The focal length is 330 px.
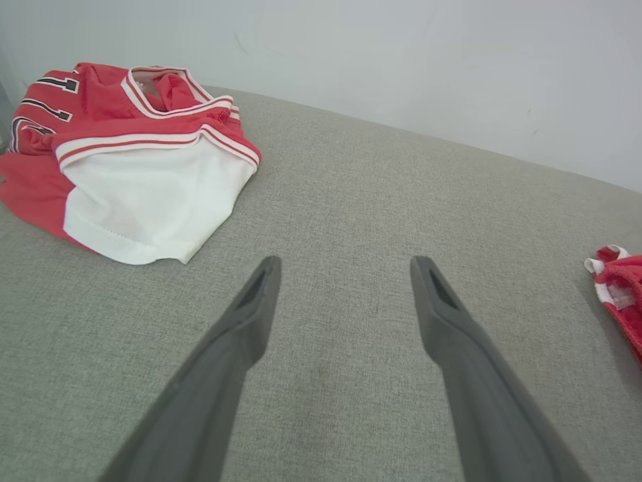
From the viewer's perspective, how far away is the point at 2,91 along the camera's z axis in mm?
667

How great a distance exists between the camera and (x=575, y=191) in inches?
15.82

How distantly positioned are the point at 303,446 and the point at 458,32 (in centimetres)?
59.9

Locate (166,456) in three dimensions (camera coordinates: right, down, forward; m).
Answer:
(-0.026, 0.036, 0.055)

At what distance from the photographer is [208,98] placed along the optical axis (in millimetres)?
378

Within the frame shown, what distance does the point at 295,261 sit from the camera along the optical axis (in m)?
0.243

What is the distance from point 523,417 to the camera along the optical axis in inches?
2.19

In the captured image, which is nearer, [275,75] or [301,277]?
[301,277]

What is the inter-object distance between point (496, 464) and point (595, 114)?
2.405ft

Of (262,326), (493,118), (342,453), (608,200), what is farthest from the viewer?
(493,118)

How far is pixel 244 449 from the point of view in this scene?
0.176 meters

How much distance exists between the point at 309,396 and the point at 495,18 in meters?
0.596

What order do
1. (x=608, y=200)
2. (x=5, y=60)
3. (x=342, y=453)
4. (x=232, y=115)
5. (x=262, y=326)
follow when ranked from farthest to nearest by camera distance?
(x=5, y=60) > (x=608, y=200) > (x=232, y=115) > (x=342, y=453) > (x=262, y=326)

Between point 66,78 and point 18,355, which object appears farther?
point 66,78

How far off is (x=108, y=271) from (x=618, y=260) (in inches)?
15.95

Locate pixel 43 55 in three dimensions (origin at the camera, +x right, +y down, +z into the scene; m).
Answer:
(-0.540, -0.359, 0.626)

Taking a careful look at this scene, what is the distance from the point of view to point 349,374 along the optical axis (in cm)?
20.1

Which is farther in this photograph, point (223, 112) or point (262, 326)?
point (223, 112)

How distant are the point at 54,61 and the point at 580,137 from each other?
3.369ft

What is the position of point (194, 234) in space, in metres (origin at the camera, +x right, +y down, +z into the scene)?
(-0.090, -0.005, 0.240)

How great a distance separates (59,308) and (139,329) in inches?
2.06

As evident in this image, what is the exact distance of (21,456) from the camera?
0.164 meters

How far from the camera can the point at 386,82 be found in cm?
57.1
